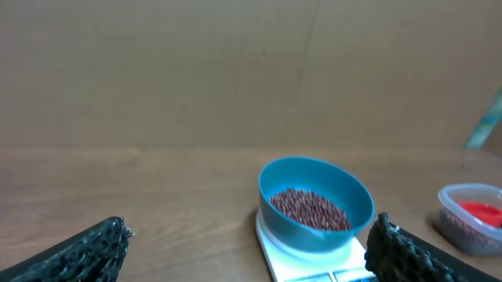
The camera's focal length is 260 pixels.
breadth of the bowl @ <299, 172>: 0.163 metres.
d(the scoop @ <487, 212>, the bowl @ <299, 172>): 0.369 metres.
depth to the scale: 0.347 metres.
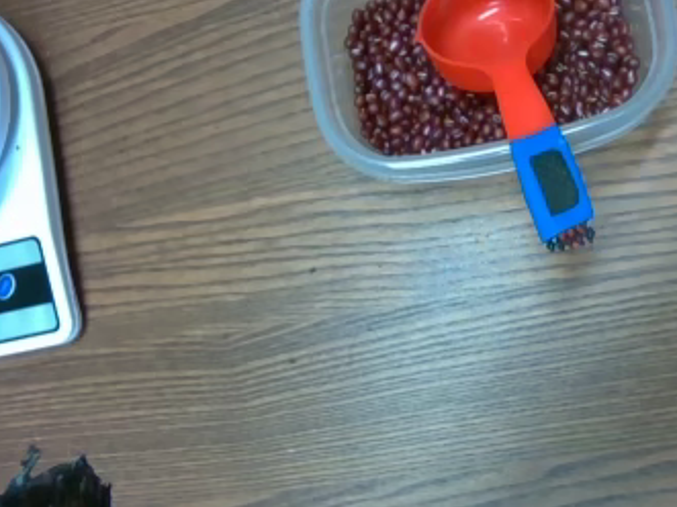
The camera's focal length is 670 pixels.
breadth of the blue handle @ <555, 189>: 0.023 metres.
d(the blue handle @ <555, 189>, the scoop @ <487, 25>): 0.117 metres.
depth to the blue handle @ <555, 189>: 0.258 metres.
